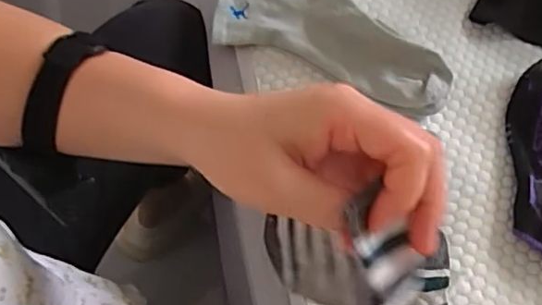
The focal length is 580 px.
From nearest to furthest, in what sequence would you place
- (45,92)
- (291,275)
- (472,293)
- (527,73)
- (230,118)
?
(230,118), (45,92), (291,275), (472,293), (527,73)

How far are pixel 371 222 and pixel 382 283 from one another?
27mm

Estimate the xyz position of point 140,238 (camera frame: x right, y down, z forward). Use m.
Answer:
(-0.203, 0.133, 0.927)

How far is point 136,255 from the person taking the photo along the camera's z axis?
0.945 m

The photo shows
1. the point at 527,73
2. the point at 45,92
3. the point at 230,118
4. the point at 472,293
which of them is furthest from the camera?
the point at 527,73

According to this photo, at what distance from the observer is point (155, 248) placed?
93.4cm

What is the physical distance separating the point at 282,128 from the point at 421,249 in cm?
8.6

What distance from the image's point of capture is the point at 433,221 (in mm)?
272

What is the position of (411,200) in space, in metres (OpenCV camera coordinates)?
(0.062, 0.021, 0.260)

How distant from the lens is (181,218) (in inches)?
35.72

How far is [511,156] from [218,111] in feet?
1.073

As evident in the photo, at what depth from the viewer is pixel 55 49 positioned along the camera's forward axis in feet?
1.072

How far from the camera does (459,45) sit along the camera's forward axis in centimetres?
55.4

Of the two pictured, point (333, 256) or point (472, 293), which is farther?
point (472, 293)

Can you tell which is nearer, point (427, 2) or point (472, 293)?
point (472, 293)

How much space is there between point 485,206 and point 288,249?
19.0 centimetres

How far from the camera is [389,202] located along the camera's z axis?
0.859ft

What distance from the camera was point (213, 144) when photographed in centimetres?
27.6

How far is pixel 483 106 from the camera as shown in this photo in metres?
0.531

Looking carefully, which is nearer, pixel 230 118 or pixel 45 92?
pixel 230 118

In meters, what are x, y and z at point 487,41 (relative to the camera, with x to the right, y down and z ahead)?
(0.213, -0.110, 0.563)

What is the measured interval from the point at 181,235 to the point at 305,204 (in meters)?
0.678

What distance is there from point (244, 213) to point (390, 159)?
259 millimetres
